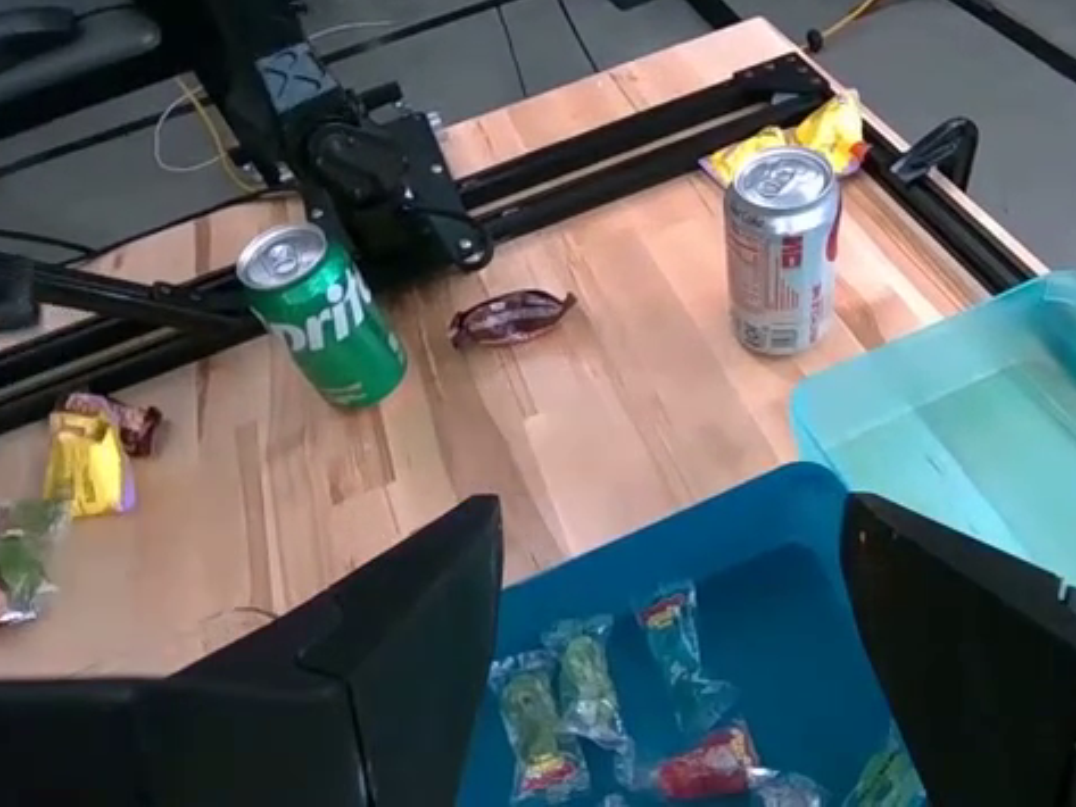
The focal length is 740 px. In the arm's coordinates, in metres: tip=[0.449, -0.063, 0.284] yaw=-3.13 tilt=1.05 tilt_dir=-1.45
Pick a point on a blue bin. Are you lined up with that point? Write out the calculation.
Blue bin: pixel (751, 544)
Spot straight below the gripper: below the picture
Error right in the picture ≈ 0.018 m
Error up in the picture ≈ 0.135 m
Picture right, in the arm's axes = (cos(yaw), sin(yaw)) = (cos(-3.13), sin(-3.13)) = (-1.000, -0.012)
Picture up, in the arm's axes = (-sin(yaw), cos(yaw)) = (0.012, -1.000)
Move = error right × picture right + error up × picture up = 0.018 × (-1.000, -0.012) + 0.135 × (0.012, -1.000) = (-0.016, -0.135) m
New position = tip + move = (0.449, -0.063) + (-0.016, -0.135) = (0.433, -0.198) m
Length of the move = √((-0.016)² + (-0.135)²) = 0.136 m
Lined up (within 0.02 m)? 0.136 ≥ 0.02, so no
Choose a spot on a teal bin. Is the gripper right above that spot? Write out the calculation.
Teal bin: pixel (1031, 421)
Spot straight below the gripper: below the picture
Error right in the picture ≈ 0.186 m
Error up in the picture ≈ 0.206 m
Picture right, in the arm's axes = (cos(yaw), sin(yaw)) = (cos(-3.13), sin(-3.13)) = (-1.000, -0.012)
Picture up, in the arm's axes = (-sin(yaw), cos(yaw)) = (0.012, -1.000)
Move = error right × picture right + error up × picture up = 0.186 × (-1.000, -0.012) + 0.206 × (0.012, -1.000) = (-0.184, -0.208) m
New position = tip + move = (0.449, -0.063) + (-0.184, -0.208) = (0.265, -0.271) m
Length of the move = √((-0.184)² + (-0.208)²) = 0.278 m
Lined up (within 0.02 m)? 0.278 ≥ 0.02, so no
